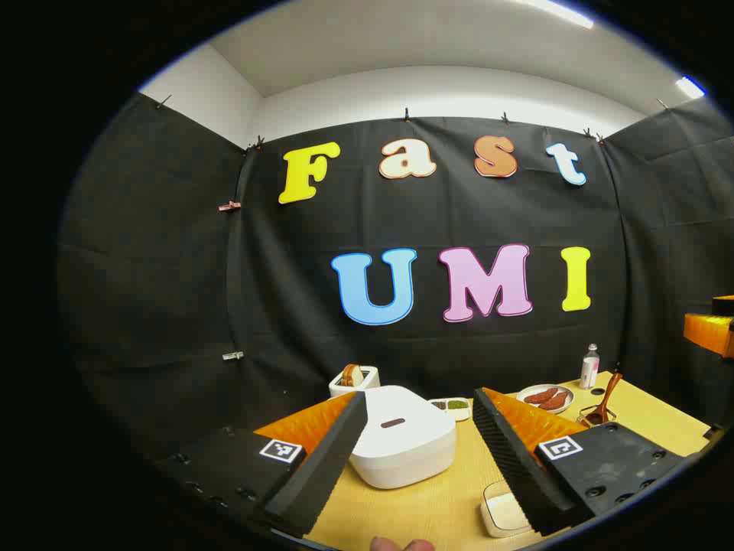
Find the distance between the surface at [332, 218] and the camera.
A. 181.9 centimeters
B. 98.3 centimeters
B. 98.3 centimeters
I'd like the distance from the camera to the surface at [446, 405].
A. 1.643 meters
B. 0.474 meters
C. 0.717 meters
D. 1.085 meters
C. 0.717 meters
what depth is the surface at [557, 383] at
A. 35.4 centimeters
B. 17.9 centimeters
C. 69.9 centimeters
C. 69.9 centimeters
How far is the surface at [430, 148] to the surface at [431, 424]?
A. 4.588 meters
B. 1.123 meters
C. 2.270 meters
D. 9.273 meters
B. 1.123 meters
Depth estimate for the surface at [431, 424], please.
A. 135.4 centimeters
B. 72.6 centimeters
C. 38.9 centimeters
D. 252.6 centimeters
C. 38.9 centimeters
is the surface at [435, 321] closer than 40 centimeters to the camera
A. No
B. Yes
A. No
